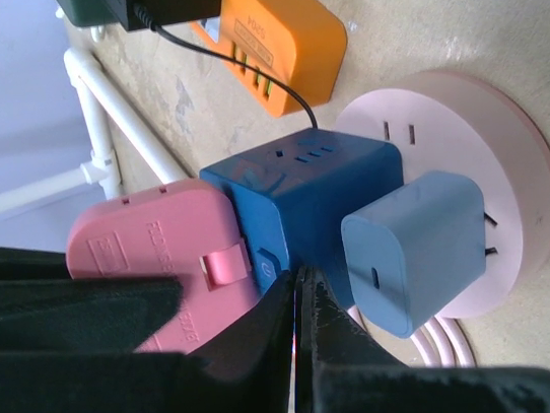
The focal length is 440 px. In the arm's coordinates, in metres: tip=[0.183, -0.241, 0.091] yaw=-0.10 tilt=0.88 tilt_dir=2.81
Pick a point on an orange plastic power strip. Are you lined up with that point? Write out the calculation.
Orange plastic power strip: pixel (281, 32)
Where the gripper would land, going straight down: (334, 257)
Gap right in the image ~ -0.082 m
Gap up in the image ~ 0.050 m
Image right, in the arm's axes = (cos(yaw), sin(yaw)) = (cos(-0.10), sin(-0.10)) = (0.995, -0.100)
Image up, in the arm's axes = (-sin(yaw), cos(yaw)) = (0.100, 0.995)
Move = gap right * image right + gap up * image up = -0.082 * (0.995, -0.100) + 0.050 * (0.100, 0.995) = (-0.077, 0.058) m
Goal = tip + move = (0.183, -0.241) + (-0.077, 0.058) = (0.106, -0.183) m
Length of the move = sqrt((-0.077)**2 + 0.058**2) = 0.096 m
Lined up (within 0.02 m)? 0.096 >= 0.02, so no
